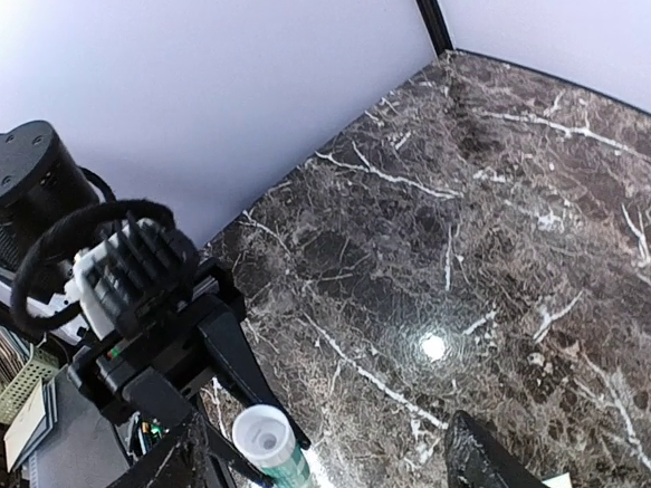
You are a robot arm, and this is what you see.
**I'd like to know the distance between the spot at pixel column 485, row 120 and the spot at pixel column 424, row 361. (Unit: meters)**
About 0.364 m.

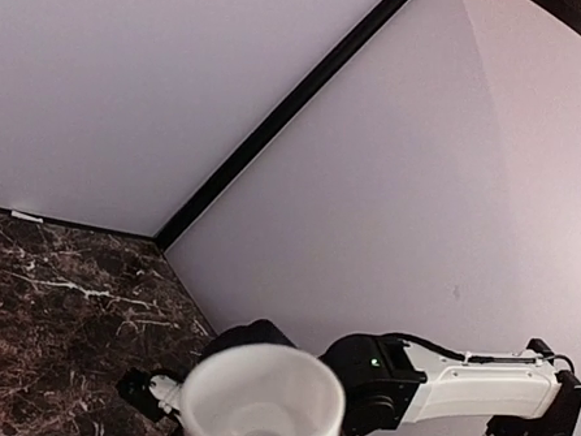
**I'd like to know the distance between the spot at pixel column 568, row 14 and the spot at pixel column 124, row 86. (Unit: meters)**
About 3.059 m.

